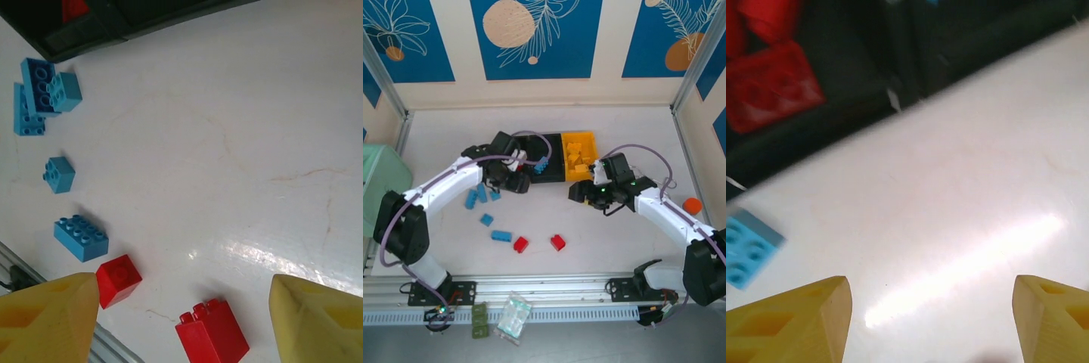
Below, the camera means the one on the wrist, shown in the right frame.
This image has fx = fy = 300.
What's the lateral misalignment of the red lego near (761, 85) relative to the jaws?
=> left 8.8 cm
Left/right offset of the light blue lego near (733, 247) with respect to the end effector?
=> left 10.9 cm
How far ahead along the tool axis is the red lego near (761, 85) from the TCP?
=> 9.0 cm
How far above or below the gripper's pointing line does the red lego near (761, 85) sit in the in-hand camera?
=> up 5.1 cm
